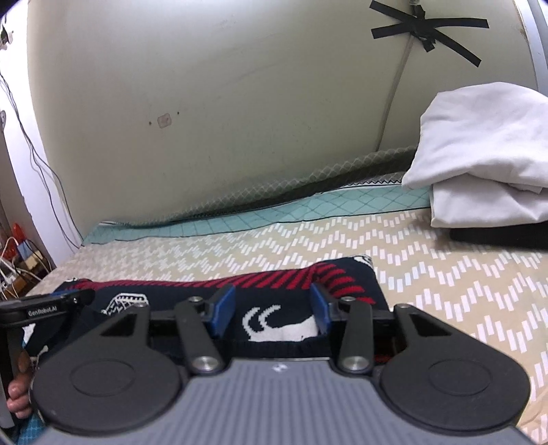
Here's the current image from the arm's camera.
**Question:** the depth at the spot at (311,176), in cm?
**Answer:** Measured from the camera, the spot at (311,176) is 40.8 cm away.

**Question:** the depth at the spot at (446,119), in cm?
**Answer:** Measured from the camera, the spot at (446,119) is 25.9 cm away.

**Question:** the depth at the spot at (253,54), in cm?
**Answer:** Measured from the camera, the spot at (253,54) is 36.1 cm away.

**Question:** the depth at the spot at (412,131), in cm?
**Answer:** Measured from the camera, the spot at (412,131) is 37.2 cm away.

